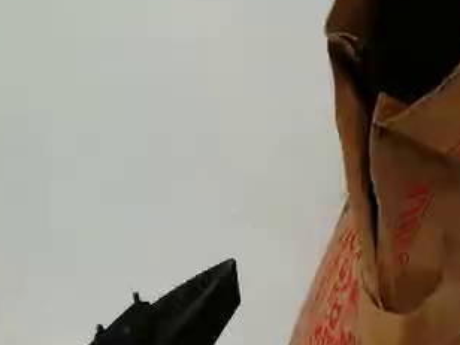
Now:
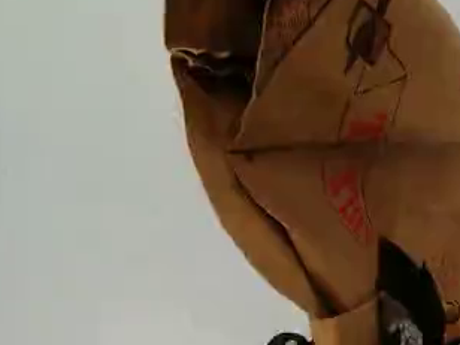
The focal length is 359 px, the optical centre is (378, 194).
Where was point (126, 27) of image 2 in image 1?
out of view
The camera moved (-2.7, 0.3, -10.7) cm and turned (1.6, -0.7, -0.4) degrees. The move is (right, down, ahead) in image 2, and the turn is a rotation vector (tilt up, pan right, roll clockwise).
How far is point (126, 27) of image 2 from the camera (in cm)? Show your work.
In image 1: out of view, so can't triangulate
Estimated depth ≈ 74.2 cm
